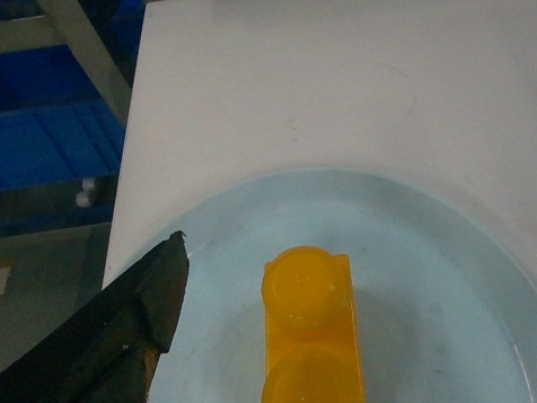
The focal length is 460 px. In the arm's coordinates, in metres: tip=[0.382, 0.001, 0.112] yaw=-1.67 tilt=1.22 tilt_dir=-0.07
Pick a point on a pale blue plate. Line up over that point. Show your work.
Pale blue plate: at (457, 326)
Going straight down, the gripper lands at: (376, 371)
Error right in the image ≈ 0.034 m
Error up in the image ≈ 0.014 m
Image right, in the arm's axes = (cos(yaw), sin(yaw)) = (cos(-1.67), sin(-1.67)) = (-0.099, -0.995)
Image up, in the arm's axes = (-sin(yaw), cos(yaw)) = (0.995, -0.099)
Move = error right × image right + error up × image up = 0.034 × (-0.099, -0.995) + 0.014 × (0.995, -0.099) = (0.011, -0.035) m
Goal = tip + move = (0.382, 0.001) + (0.011, -0.035) = (0.393, -0.034) m
Distance to move = √(0.011² + (-0.035)²) = 0.037 m
Lined up before moving (within 0.02 m)? 0.037 ≥ 0.02, so no
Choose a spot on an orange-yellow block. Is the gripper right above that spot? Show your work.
Orange-yellow block: at (311, 336)
Going straight down, the gripper lands at: (376, 371)
Error right in the image ≈ -0.019 m
Error up in the image ≈ -0.002 m
Image right, in the arm's axes = (cos(yaw), sin(yaw)) = (cos(-1.67), sin(-1.67)) = (-0.099, -0.995)
Image up, in the arm's axes = (-sin(yaw), cos(yaw)) = (0.995, -0.099)
Move = error right × image right + error up × image up = -0.019 × (-0.099, -0.995) + (-0.002) × (0.995, -0.099) = (0.000, 0.019) m
Goal = tip + move = (0.382, 0.001) + (0.000, 0.019) = (0.382, 0.020) m
Distance to move = √(0.000² + 0.019²) = 0.019 m
Lined up (within 0.02 m)? 0.019 < 0.02, so yes
